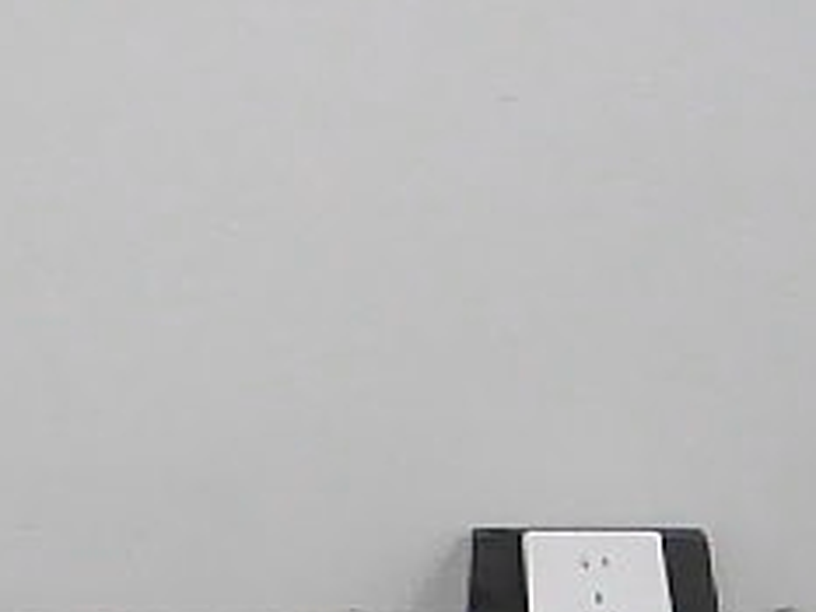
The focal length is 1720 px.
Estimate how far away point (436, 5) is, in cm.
94.6
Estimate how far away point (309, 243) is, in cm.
100.2
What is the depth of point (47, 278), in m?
1.01
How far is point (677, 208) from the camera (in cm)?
99.4
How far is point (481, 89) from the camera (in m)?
0.96
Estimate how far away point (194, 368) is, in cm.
103.4
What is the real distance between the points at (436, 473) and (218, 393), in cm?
14.3
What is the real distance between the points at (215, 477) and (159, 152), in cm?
20.2
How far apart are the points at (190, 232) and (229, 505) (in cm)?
17.3
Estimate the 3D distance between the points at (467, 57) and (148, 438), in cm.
29.5
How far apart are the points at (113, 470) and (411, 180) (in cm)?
25.3
